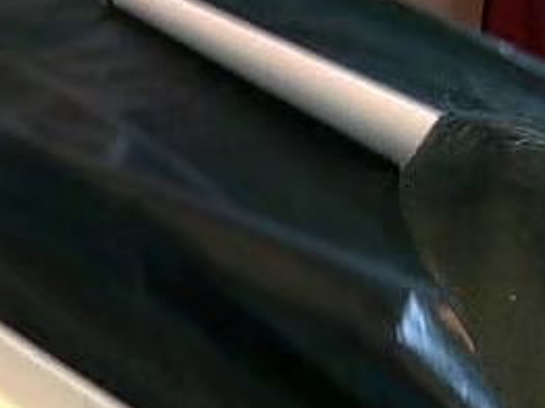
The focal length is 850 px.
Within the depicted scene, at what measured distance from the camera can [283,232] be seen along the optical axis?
0.40 m

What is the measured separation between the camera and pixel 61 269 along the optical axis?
13.40 inches

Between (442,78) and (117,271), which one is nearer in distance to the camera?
(117,271)

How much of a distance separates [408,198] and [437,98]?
474 millimetres

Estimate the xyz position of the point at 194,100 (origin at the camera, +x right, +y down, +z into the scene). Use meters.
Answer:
(-0.046, -0.061, 0.500)

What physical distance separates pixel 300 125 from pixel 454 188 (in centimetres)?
39.9

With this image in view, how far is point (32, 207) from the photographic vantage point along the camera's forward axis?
37.0cm

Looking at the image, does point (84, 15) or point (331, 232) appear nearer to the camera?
point (331, 232)

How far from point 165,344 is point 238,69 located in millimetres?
248

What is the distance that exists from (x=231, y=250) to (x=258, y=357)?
63 millimetres

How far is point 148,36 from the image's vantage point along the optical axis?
57.8 cm

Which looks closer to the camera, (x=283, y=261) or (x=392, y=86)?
(x=283, y=261)

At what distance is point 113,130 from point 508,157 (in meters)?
0.38

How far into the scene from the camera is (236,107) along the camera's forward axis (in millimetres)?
504

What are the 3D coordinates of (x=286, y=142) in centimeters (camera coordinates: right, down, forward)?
(0.7, -3.5, 47.7)

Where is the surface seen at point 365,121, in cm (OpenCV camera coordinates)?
(4.8, -4.4, 46.2)

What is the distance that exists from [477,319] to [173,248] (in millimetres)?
279

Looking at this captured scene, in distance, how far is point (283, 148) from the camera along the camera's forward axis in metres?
0.47

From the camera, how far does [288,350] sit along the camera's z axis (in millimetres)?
330

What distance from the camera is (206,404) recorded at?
0.30 m

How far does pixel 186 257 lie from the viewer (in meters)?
0.36
